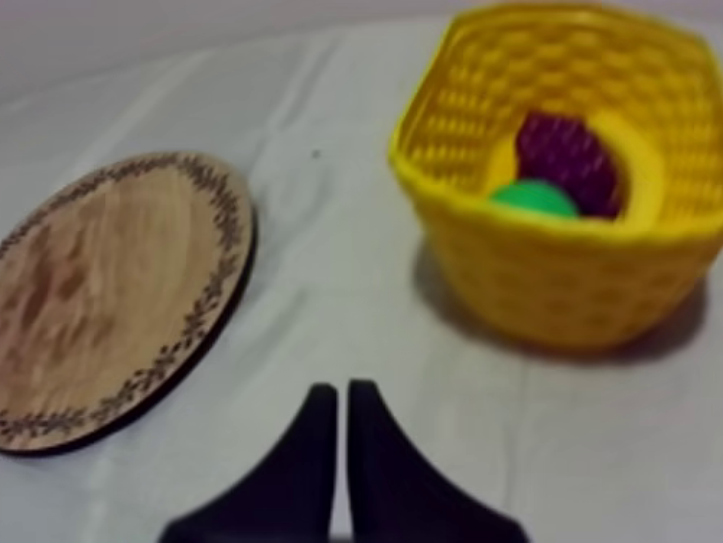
1. what depth is the point at (596, 226) at
[centimeters] A rough figure will do. Format: JSON
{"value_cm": 20}
2. what depth is the yellow woven basket at (557, 282) at
[centimeters] A rough figure will do. Format: JSON
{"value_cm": 23}
3. what depth is the point at (97, 143) at
[centimeters] A rough figure will do. Format: JSON
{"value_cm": 55}
